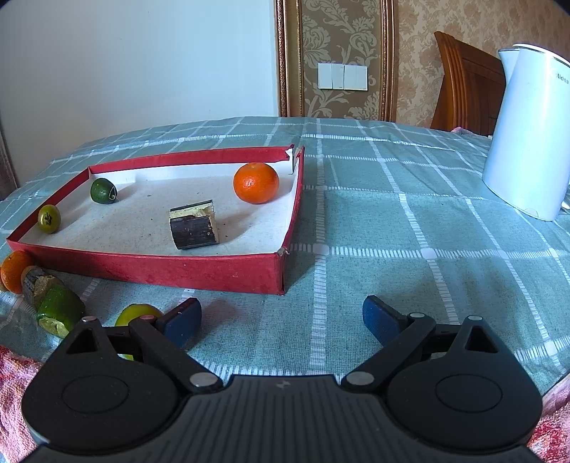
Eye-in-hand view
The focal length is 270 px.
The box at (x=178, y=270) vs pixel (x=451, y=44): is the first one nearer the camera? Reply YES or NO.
YES
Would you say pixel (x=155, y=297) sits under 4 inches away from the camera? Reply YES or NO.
NO
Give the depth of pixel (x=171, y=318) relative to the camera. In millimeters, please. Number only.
98
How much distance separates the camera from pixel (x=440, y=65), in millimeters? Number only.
771
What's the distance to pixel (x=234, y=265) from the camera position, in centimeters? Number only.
15.1
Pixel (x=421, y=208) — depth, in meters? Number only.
0.252
